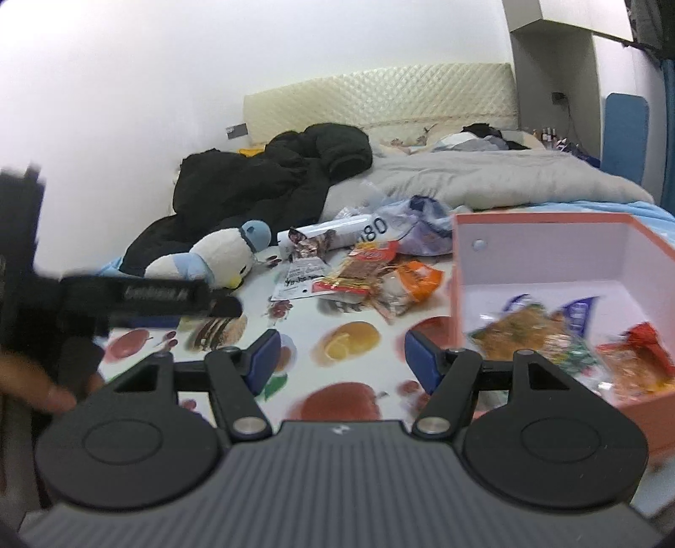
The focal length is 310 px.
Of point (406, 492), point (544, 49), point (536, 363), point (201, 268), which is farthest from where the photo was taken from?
point (544, 49)

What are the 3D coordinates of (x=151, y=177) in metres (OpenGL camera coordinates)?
(-1.129, 0.500, -1.551)

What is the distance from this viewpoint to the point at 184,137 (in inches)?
73.77

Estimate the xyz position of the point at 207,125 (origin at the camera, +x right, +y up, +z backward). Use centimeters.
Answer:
(-100.4, 101.3, -200.7)

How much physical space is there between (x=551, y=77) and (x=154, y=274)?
91.66 inches

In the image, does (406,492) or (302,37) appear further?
(302,37)

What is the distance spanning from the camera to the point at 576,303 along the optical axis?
246 mm

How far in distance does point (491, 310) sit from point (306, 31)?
80.99 inches

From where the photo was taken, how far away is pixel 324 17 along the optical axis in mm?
1578

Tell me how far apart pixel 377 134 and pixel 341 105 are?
0.29 m

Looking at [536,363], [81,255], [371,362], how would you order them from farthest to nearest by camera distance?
[81,255]
[371,362]
[536,363]

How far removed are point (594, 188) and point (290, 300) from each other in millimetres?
811

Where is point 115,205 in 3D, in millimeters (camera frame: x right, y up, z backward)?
(-1163, 290, -1271)

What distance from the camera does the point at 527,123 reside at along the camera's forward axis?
163.7 cm

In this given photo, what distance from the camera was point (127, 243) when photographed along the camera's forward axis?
4.449ft

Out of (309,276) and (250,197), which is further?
(250,197)

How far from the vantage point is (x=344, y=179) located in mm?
810

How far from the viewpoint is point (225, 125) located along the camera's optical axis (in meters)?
2.00

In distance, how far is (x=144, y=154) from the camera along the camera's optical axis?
4.856 ft

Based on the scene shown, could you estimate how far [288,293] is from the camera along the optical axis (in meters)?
0.52

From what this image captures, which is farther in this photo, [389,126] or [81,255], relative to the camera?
[389,126]

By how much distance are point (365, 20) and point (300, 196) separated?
161.4 cm

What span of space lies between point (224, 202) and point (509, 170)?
768 mm
